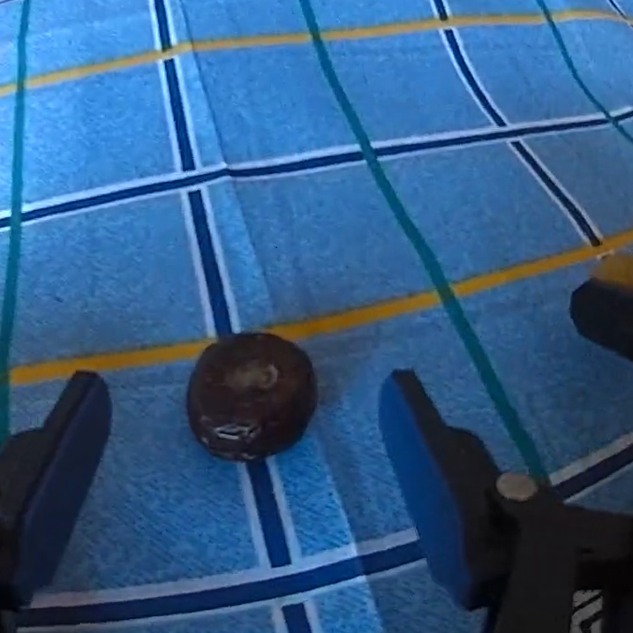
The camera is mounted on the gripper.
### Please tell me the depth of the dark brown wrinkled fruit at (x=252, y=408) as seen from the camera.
13.6 cm

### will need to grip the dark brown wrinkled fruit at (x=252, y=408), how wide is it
3.6 cm

